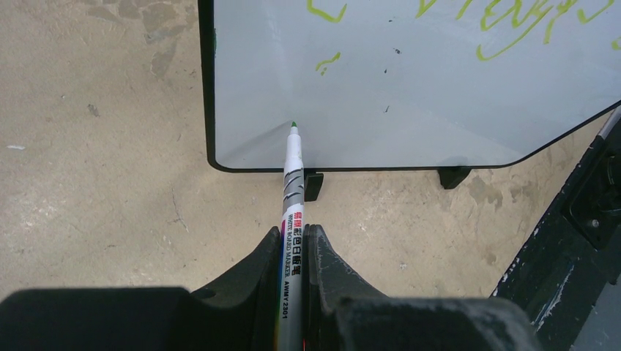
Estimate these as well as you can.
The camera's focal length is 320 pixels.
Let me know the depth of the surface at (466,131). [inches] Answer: 9.3 inches
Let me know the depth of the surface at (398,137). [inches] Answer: 9.1 inches
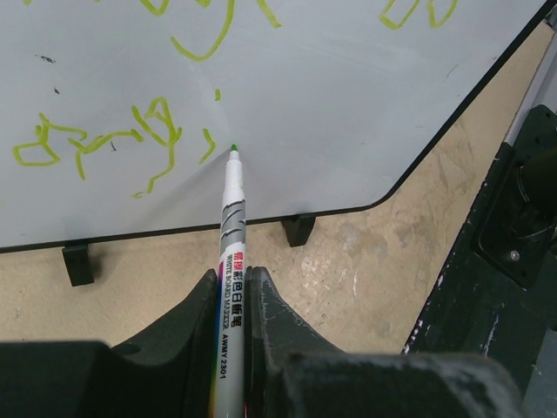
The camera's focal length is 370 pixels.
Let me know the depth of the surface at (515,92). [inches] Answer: 16.8 inches
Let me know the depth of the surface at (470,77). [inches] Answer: 7.6 inches
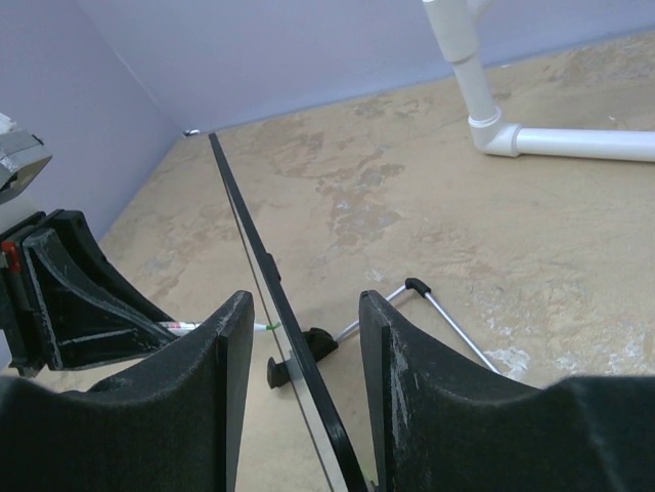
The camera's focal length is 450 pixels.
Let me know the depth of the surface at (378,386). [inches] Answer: 4.3 inches
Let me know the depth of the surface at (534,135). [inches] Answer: 17.8 inches
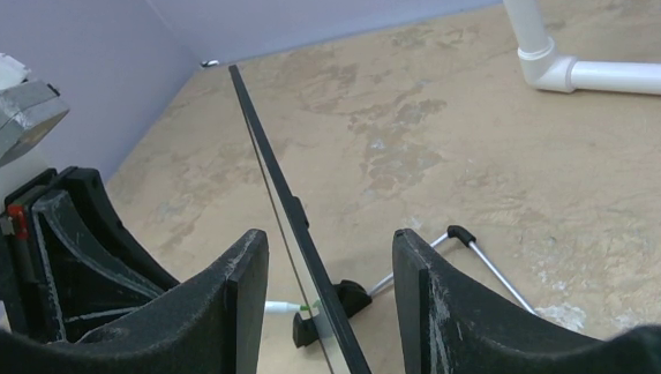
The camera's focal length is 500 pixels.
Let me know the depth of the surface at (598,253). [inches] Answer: 14.2 inches
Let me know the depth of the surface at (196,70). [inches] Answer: 41.6 inches
